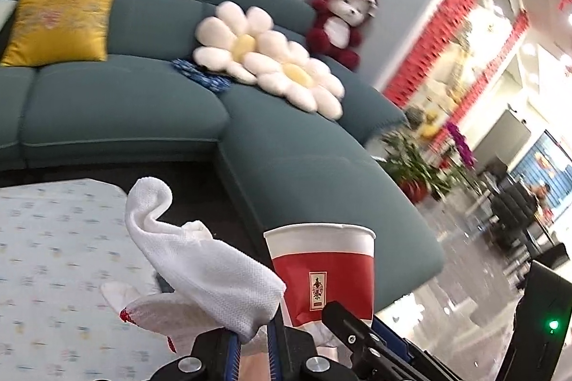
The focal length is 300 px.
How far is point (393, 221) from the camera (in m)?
0.946
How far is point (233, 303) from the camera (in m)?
0.108
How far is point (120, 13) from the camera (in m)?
0.911
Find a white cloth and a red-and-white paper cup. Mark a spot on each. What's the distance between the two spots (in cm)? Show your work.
White cloth: pixel (234, 288), depth ≈ 11.2 cm
Red-and-white paper cup: pixel (323, 262), depth ≈ 19.6 cm
Gap across the image ≈ 5.4 cm
Depth gap = 19.6 - 11.2 = 8.4 cm
Total distance = √(gap across the image² + depth gap²) = √(5.4² + 8.4²) = 10.0 cm
